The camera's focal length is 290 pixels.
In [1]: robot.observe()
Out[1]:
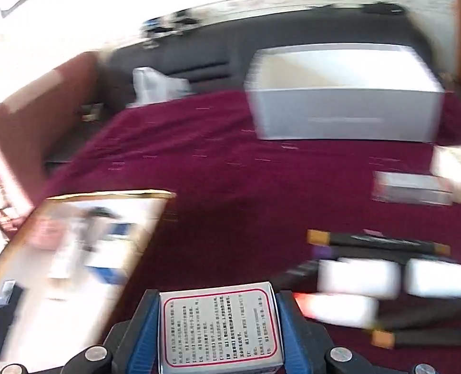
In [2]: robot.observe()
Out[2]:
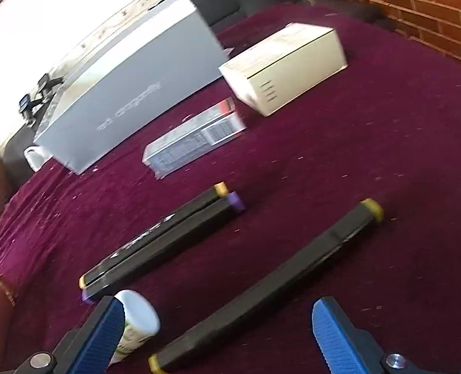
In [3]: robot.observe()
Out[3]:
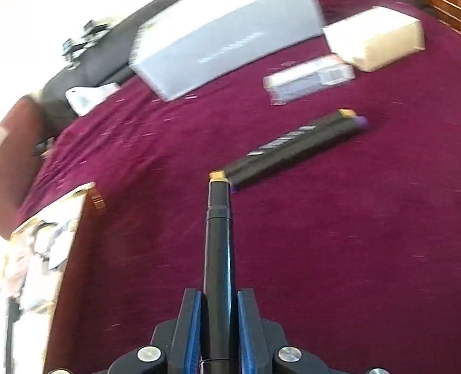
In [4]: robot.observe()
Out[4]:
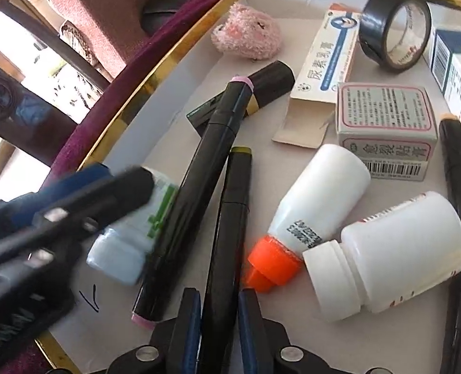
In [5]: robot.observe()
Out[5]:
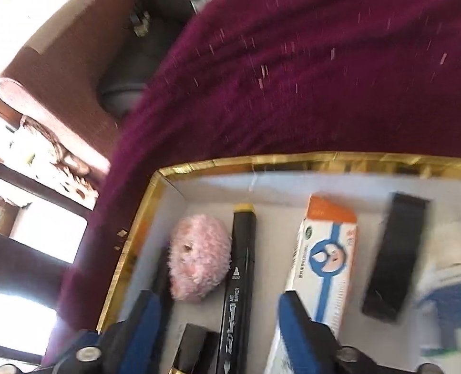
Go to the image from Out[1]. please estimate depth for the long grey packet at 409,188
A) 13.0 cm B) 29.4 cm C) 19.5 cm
B) 29.4 cm
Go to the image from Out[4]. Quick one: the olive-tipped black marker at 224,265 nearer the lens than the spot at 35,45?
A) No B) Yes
B) Yes
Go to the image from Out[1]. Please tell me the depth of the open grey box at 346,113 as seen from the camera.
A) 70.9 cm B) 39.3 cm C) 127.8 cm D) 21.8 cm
B) 39.3 cm
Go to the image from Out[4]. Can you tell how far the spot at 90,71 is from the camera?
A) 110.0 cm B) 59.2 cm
B) 59.2 cm
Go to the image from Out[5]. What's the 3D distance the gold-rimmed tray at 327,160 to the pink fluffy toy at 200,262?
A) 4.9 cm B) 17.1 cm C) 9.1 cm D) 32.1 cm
C) 9.1 cm
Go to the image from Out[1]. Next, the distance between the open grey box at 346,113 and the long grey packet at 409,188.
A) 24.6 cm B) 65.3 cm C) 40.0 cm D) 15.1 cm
D) 15.1 cm
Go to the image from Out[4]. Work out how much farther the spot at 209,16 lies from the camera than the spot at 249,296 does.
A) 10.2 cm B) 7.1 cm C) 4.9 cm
A) 10.2 cm
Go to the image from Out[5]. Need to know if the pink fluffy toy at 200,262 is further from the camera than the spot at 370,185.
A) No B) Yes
B) Yes
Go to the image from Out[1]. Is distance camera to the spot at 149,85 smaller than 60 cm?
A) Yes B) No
B) No
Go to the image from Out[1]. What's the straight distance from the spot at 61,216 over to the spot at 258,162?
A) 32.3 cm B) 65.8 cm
A) 32.3 cm
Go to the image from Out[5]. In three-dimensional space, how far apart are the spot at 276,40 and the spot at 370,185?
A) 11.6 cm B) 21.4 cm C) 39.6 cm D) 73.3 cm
B) 21.4 cm
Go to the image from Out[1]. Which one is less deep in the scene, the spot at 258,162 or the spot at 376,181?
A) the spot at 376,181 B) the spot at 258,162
A) the spot at 376,181
